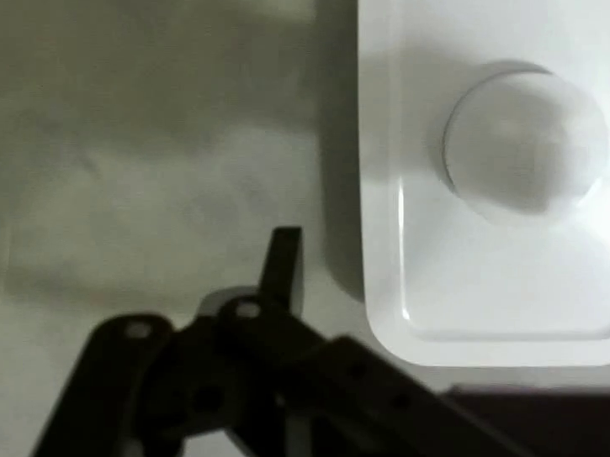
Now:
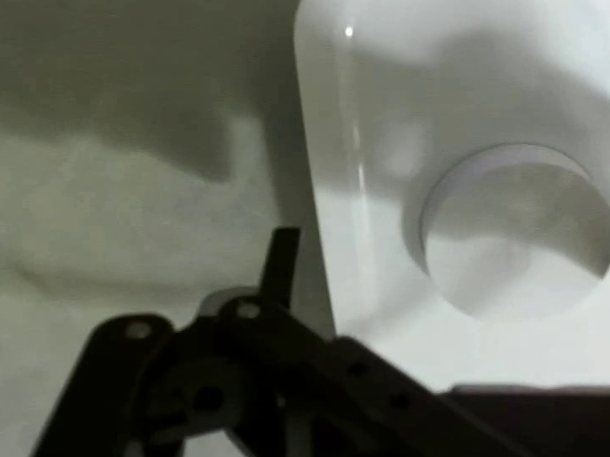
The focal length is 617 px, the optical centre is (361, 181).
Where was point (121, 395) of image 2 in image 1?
on the gripper
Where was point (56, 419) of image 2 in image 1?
on the gripper
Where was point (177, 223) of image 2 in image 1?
[225, 132]
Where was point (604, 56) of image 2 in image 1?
out of view
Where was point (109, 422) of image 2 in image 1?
on the gripper
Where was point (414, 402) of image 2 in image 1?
on the gripper
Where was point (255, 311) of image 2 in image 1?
on the gripper
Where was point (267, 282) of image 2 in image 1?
on the gripper
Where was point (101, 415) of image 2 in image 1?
on the gripper
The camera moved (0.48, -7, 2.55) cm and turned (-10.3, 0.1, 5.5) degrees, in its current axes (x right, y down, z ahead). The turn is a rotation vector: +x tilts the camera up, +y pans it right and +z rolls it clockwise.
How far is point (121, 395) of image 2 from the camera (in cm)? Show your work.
Same point in image 1: it moves with the camera, so can't triangulate
Depth by eye: about 9.1 cm
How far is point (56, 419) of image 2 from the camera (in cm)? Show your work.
Same point in image 1: it moves with the camera, so can't triangulate
Depth by eye: about 8.7 cm
